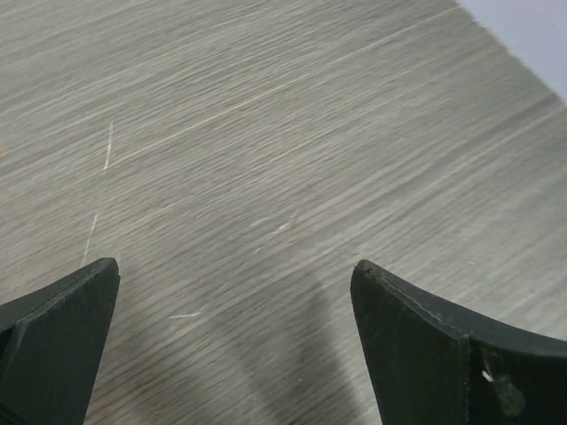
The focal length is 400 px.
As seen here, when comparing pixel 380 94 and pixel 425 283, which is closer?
pixel 425 283

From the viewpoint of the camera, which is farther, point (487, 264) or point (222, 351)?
point (487, 264)

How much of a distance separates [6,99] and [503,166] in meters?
0.27

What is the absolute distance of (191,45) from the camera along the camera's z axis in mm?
231

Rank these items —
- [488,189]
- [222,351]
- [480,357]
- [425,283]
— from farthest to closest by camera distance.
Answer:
[488,189]
[425,283]
[222,351]
[480,357]

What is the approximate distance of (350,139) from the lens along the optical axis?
0.22 meters

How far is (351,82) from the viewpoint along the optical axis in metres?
0.23

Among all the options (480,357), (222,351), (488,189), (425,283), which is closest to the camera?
(480,357)

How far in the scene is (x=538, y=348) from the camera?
71mm

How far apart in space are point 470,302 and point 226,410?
0.12 m

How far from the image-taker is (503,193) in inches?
8.48

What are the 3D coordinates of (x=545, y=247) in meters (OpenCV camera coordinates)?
(0.124, 0.017, 0.205)

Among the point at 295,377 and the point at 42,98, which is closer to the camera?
the point at 295,377

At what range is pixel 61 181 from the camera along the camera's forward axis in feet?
0.61

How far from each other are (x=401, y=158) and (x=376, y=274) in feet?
0.34

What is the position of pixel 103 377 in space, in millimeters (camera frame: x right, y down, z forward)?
(-72, 66, 153)

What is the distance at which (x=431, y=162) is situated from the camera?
218mm

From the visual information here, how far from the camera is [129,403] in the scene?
0.15 meters

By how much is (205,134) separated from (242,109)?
25 millimetres

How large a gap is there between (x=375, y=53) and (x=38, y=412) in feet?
0.79

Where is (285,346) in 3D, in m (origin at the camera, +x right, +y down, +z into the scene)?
(0.000, 0.056, 0.168)

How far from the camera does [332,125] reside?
220 millimetres

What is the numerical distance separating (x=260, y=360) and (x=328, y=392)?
3.0 cm
